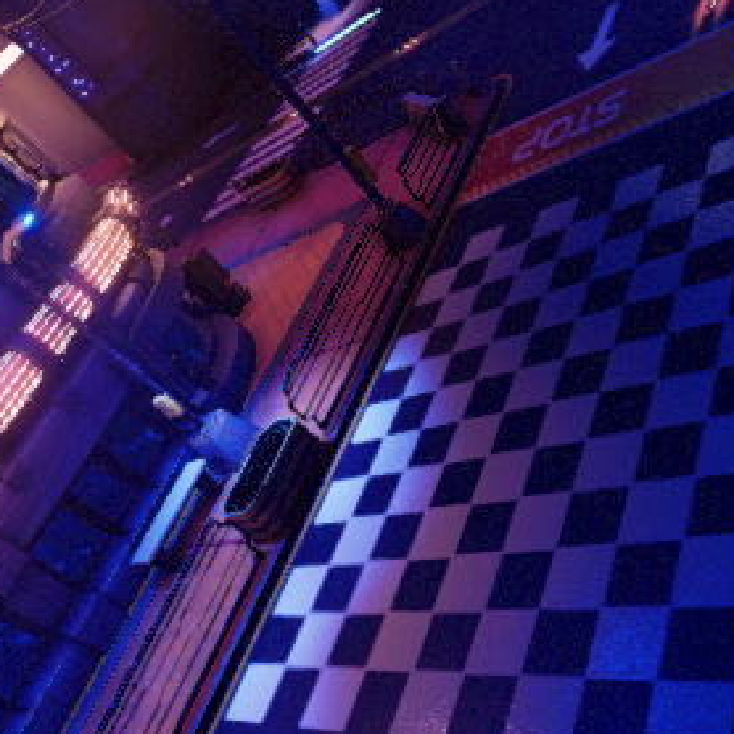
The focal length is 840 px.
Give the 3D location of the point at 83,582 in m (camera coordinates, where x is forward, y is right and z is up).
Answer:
(17.29, -5.59, -4.40)

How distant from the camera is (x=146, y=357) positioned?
1849cm

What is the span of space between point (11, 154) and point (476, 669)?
1628 centimetres

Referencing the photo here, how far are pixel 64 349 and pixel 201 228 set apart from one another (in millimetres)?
17195

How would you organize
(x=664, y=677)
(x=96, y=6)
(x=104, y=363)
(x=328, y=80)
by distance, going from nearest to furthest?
1. (x=664, y=677)
2. (x=104, y=363)
3. (x=328, y=80)
4. (x=96, y=6)

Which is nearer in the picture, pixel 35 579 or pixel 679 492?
pixel 679 492

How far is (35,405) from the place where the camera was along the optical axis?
16704 millimetres

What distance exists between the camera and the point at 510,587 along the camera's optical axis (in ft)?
35.7

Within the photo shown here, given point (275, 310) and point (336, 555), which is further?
point (275, 310)

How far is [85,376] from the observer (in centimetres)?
1781

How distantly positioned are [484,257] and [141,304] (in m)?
7.49

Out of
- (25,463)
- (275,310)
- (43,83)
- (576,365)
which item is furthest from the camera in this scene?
(43,83)

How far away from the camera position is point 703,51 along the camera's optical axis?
17.3 metres

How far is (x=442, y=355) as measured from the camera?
16129 mm

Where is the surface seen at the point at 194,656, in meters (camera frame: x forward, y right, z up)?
(13.82, -2.79, -4.80)

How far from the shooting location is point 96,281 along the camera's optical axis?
57.9ft

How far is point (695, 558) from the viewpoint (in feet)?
30.2

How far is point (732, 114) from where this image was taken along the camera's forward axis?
592 inches

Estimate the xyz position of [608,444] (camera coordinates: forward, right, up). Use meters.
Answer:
(11.47, 3.41, -1.12)

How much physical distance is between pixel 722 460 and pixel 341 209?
1643 cm

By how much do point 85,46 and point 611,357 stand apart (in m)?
42.1

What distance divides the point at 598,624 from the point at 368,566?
4.62 metres

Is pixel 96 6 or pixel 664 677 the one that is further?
pixel 96 6
